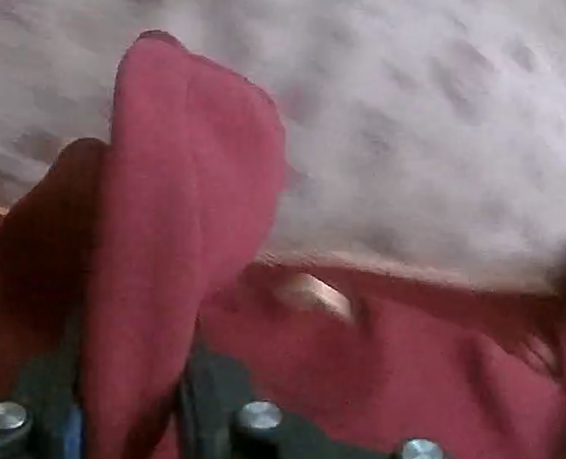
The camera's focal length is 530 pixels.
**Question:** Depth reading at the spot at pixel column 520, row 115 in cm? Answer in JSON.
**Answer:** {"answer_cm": 43.7}

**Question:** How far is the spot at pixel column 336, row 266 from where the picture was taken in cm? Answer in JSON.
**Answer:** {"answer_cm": 40.5}

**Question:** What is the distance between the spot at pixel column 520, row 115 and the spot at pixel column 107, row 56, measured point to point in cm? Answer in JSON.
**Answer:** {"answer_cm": 35.6}

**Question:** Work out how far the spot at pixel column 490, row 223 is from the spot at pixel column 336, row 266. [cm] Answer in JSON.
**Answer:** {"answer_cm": 15.8}

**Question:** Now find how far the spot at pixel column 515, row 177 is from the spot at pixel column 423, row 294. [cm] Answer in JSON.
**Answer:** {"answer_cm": 13.6}

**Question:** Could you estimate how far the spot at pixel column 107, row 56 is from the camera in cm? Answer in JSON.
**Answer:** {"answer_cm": 29.9}

